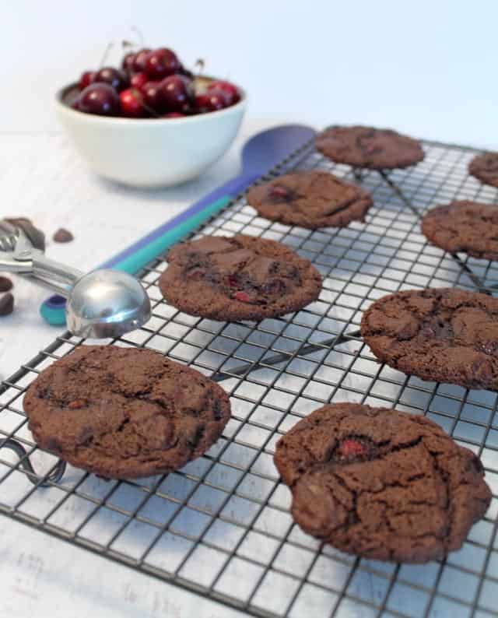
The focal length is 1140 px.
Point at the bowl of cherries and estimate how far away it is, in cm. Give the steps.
Position in the image: (151, 119)
Edges: (57, 114), (241, 121)
Apparent size = √((241 − 57)² + (121 − 114)²) = 184 px
Actual size ≈ 12.6 cm
Distance = focal length × actual size / apparent size = 1140 × 12.6 / 184 = 78.1 cm
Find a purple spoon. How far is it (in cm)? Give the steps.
Position in the image: (203, 208)
Edges: (47, 321), (310, 127)
Apparent size = √((310 − 47)² + (321 − 127)²) = 327 px
Actual size ≈ 22.0 cm
Distance = focal length × actual size / apparent size = 1140 × 22.0 / 327 = 76.7 cm
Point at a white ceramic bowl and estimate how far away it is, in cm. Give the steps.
Position in the image: (150, 143)
Edges: (71, 138), (229, 145)
Apparent size = √((229 − 71)² + (145 − 138)²) = 158 px
Actual size ≈ 10.9 cm
Distance = focal length × actual size / apparent size = 1140 × 10.9 / 158 = 78.6 cm
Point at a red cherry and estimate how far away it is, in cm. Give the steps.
Position in the image: (99, 100)
Edges: (78, 96), (118, 103)
Apparent size = √((118 − 78)² + (103 − 96)²) = 41 px
Actual size ≈ 2.7 cm
Distance = focal length × actual size / apparent size = 1140 × 2.7 / 41 = 75.1 cm
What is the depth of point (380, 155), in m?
0.770
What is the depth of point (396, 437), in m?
0.540
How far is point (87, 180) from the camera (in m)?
0.843
